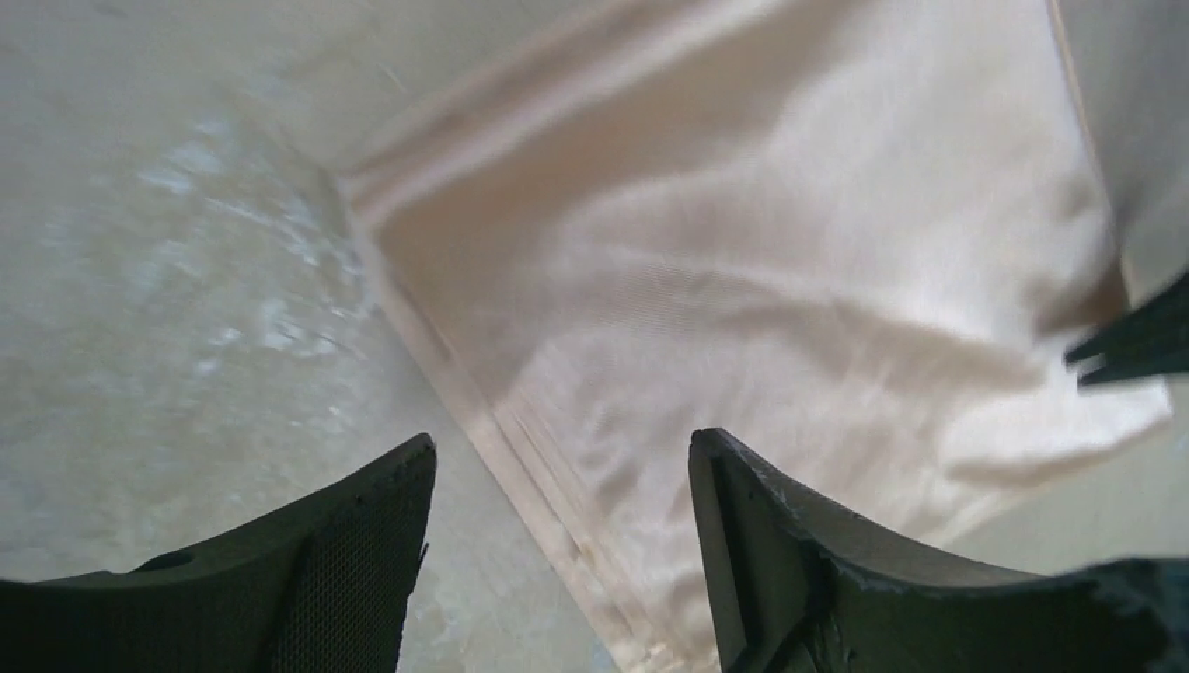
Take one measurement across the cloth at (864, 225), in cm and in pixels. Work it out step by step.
True span ≈ 26.1 cm
Endpoints: (471, 437), (1077, 111)
Apparent span = √((1077 - 471)² + (437 - 111)²) = 688 px
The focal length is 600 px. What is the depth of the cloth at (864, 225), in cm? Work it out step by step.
Depth = focal length · true span / apparent span = 600 · 26.1 / 688 = 22.8 cm
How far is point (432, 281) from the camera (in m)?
0.196
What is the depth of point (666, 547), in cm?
24.1
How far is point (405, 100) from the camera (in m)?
0.182
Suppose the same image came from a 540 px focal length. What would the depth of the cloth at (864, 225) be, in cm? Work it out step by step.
Depth = focal length · true span / apparent span = 540 · 26.1 / 688 = 20.5 cm
